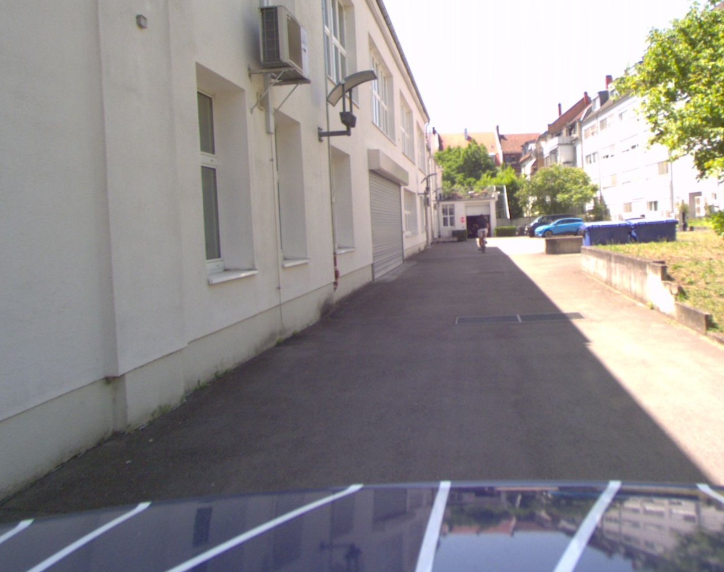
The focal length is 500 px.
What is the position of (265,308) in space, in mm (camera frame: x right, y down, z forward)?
(-1225, 270, 6974)

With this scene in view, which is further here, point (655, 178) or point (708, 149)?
point (655, 178)

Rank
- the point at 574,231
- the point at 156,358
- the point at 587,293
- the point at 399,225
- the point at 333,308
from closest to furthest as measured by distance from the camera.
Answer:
the point at 156,358, the point at 333,308, the point at 587,293, the point at 399,225, the point at 574,231

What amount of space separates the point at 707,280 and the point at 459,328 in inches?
172

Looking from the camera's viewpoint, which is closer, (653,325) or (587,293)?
(653,325)

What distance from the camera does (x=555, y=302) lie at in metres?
11.0

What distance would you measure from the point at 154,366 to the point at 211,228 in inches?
92.5

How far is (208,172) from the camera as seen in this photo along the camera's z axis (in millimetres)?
6448

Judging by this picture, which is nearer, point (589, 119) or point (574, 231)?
point (574, 231)

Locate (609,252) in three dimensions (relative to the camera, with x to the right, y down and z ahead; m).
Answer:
(6.69, -0.88, 12.72)

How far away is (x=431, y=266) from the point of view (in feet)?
63.4

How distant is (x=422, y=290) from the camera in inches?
503

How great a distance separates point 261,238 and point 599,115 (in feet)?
174

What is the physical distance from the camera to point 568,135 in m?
60.7

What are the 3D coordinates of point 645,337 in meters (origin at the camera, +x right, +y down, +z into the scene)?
(4.49, 0.83, 7.47)

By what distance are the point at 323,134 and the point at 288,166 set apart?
1.60 meters

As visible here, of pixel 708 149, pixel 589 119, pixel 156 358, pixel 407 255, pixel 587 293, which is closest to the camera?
pixel 156 358

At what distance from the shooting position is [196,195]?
18.1ft

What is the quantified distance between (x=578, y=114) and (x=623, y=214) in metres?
29.1

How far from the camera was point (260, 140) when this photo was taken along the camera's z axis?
6.87m

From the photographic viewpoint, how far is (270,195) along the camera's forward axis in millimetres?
7149

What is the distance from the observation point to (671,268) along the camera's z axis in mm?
9321

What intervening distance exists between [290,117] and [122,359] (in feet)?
16.0
